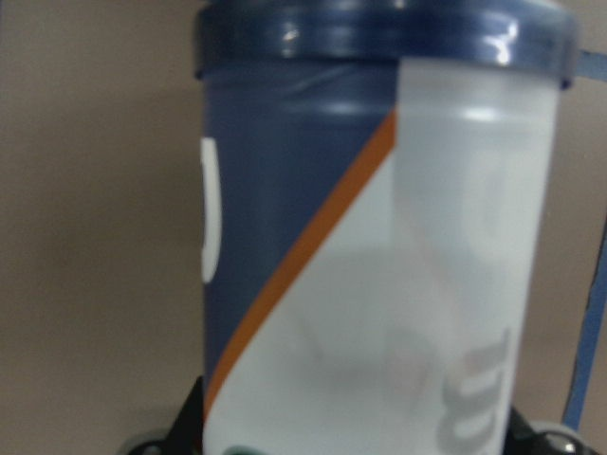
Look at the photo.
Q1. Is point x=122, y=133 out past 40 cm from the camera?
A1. No

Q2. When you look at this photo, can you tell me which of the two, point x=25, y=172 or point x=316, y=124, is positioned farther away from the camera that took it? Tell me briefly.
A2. Of point x=25, y=172 and point x=316, y=124, the one with the larger depth is point x=25, y=172.

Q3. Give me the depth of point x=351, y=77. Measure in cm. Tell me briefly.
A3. The range from the camera to point x=351, y=77 is 10.8 cm.

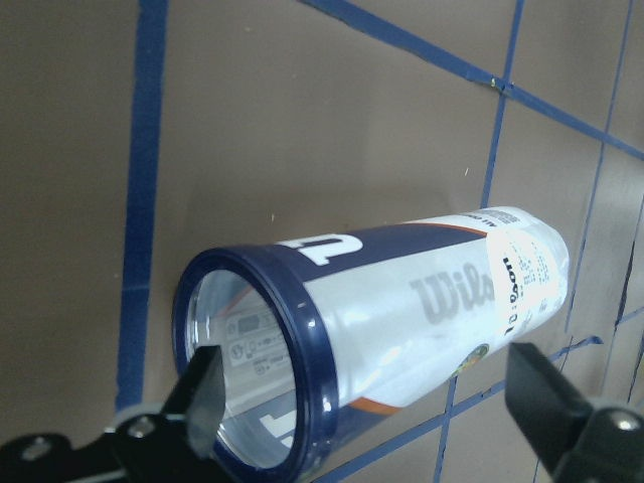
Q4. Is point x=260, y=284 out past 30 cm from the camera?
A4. No

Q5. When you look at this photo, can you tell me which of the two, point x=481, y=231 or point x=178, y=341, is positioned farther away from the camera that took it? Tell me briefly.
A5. Of point x=481, y=231 and point x=178, y=341, the one with the larger depth is point x=481, y=231.

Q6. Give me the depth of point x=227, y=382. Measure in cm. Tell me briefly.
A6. The range from the camera to point x=227, y=382 is 17.3 cm.

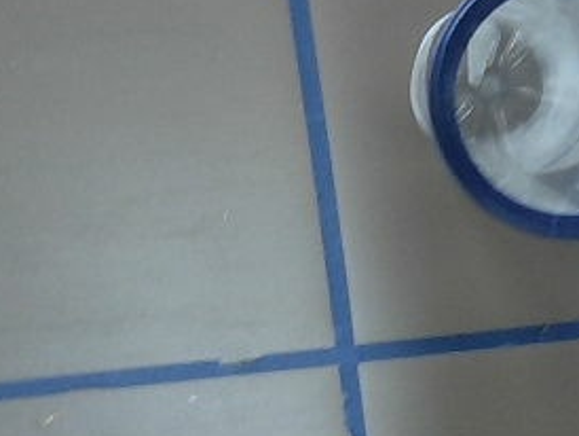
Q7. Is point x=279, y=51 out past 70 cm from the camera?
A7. No

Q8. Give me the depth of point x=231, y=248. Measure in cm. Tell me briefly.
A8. The range from the camera to point x=231, y=248 is 48.7 cm.

